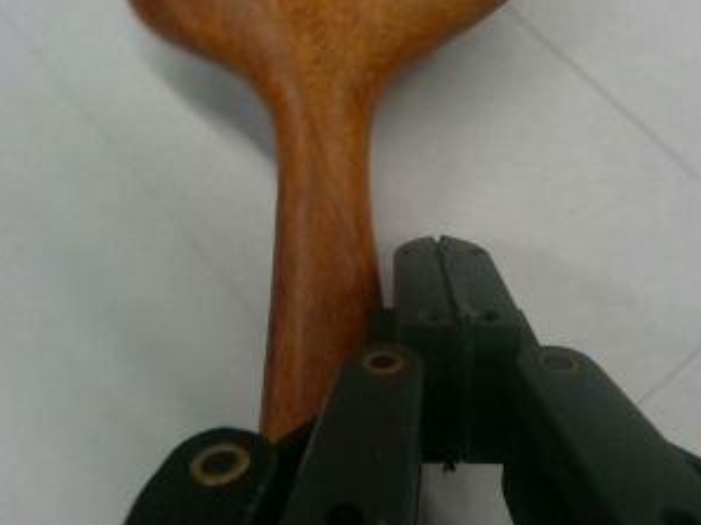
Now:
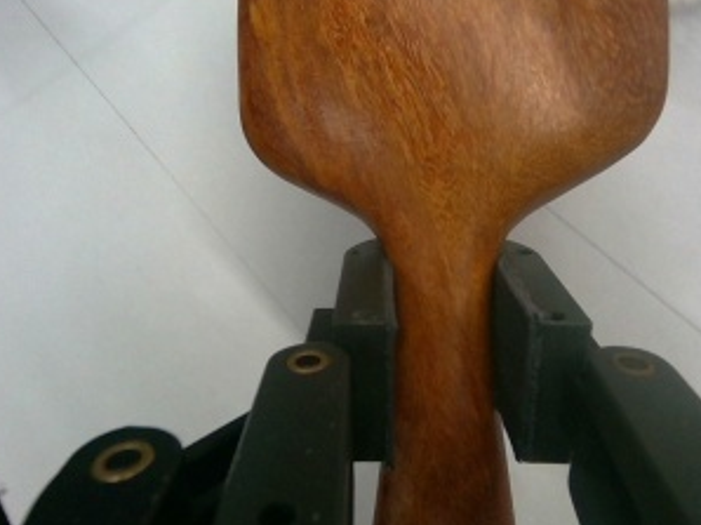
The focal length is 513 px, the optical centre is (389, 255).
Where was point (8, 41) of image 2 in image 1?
out of view
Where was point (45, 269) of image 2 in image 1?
out of view
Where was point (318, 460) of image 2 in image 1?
on the gripper
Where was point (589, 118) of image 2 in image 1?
moved
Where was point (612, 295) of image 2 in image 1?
[537, 88]
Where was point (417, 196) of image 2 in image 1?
moved
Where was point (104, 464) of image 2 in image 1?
on the gripper
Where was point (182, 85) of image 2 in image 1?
out of view
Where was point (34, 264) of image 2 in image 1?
out of view
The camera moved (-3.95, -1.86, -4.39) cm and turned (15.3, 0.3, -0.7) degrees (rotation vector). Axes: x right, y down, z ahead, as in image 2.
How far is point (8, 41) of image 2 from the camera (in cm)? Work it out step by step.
Match in image 1: out of view, so can't triangulate
Depth: about 25.0 cm
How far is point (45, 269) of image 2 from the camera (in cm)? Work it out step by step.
Match in image 1: out of view, so can't triangulate
Depth: about 19.8 cm
